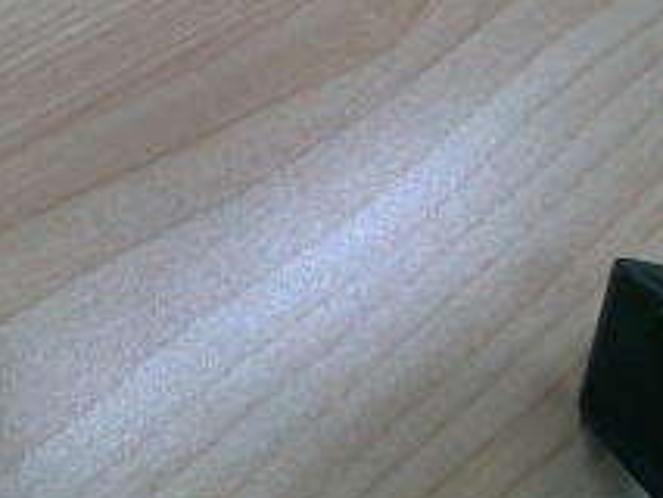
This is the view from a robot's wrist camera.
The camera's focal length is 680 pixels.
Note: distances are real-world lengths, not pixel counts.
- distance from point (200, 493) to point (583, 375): 2.3 inches
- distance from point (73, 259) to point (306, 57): 2.2 inches
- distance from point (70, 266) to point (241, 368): 1.2 inches
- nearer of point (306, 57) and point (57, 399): point (57, 399)
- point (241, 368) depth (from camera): 3.8 inches
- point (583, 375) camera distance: 4.1 inches
